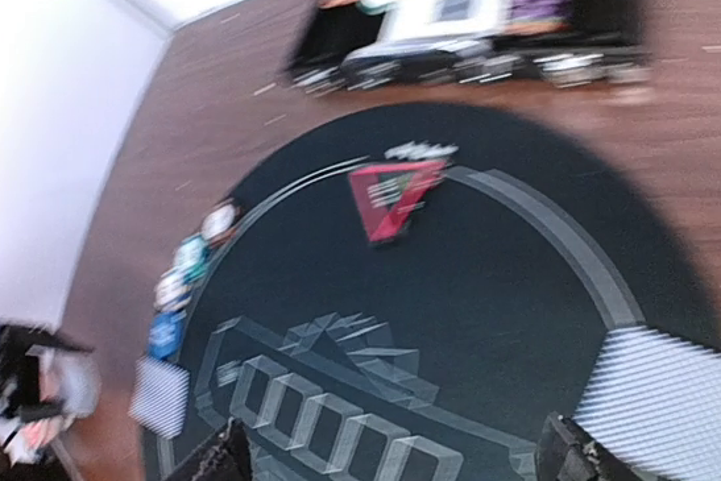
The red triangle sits 29.8 cm from the camera.
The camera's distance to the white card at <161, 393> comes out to 36.1 cm.
